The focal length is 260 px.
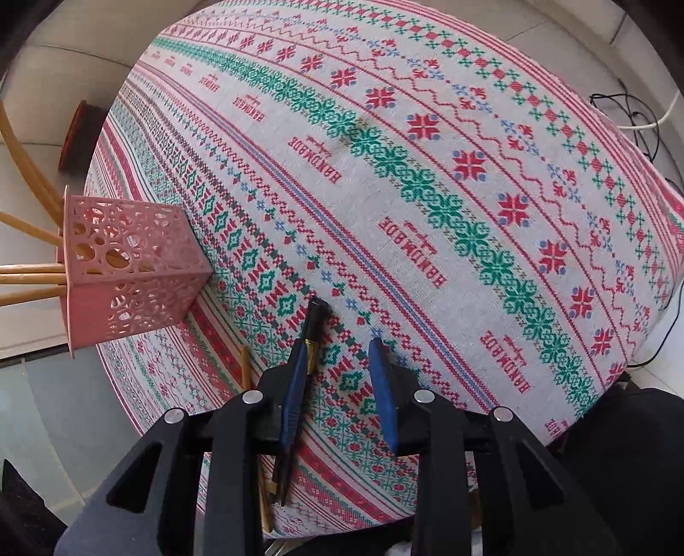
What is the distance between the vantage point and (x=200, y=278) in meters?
0.155

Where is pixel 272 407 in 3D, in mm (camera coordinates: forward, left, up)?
(76, 21, -40)

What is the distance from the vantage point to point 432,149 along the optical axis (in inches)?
4.13

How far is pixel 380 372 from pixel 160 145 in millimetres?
263

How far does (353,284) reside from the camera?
0.127m

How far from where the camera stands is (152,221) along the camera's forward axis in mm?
138

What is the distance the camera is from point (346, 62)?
0.113 metres

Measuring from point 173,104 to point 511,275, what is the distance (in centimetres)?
30.3

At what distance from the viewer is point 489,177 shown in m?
0.097

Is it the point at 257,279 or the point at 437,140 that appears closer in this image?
the point at 437,140

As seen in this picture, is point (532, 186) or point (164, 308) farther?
point (164, 308)

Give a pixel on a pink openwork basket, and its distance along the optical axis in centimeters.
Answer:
(128, 278), 10.1 centimeters

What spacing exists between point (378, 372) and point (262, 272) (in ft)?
0.276

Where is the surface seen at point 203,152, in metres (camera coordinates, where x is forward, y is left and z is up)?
(0.159, 0.099, 0.096)

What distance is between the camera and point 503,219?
0.097 m

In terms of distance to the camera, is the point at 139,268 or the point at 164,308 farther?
the point at 164,308

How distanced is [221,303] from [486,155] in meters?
0.175

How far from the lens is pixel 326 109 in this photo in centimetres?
12.2
